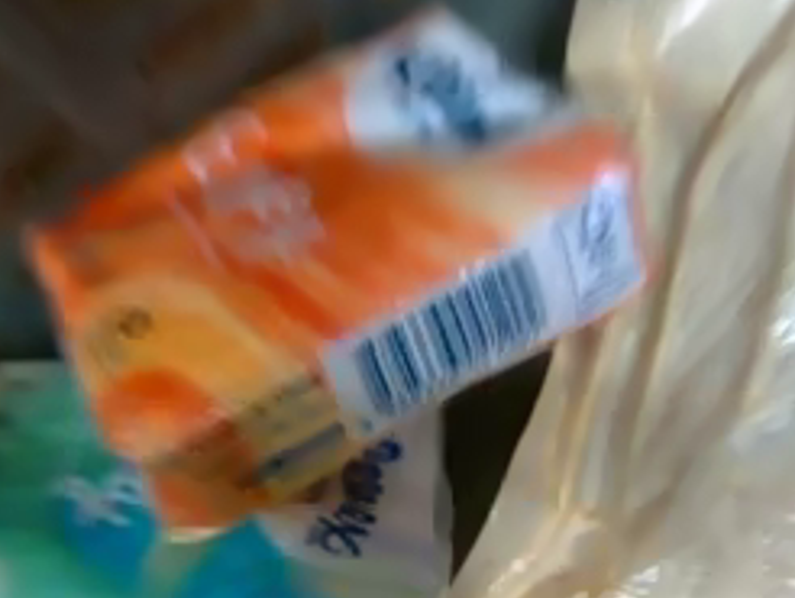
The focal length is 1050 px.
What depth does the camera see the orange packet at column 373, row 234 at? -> Approximately 13.1 centimetres.
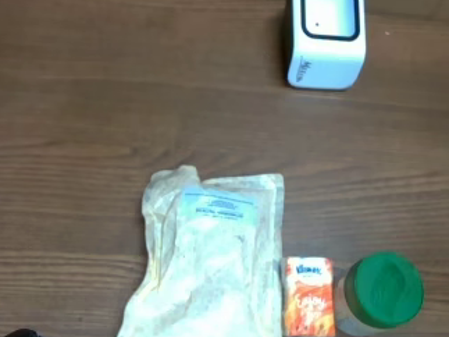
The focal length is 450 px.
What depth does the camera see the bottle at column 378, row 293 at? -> Approximately 39.2 centimetres.
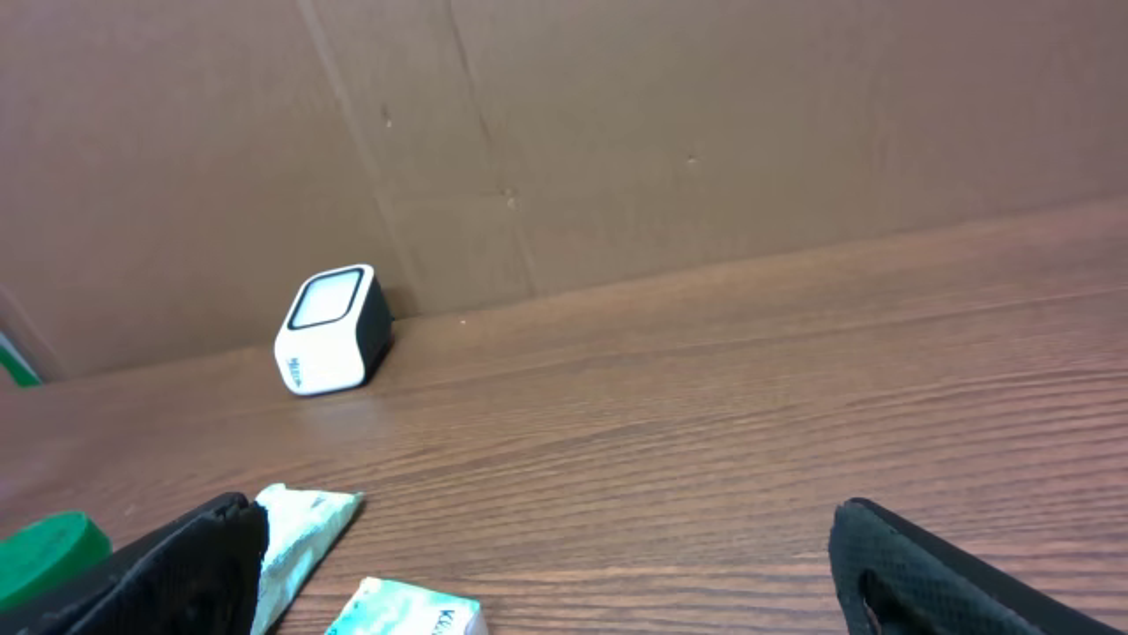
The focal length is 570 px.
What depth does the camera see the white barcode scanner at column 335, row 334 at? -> Approximately 54.9 centimetres.
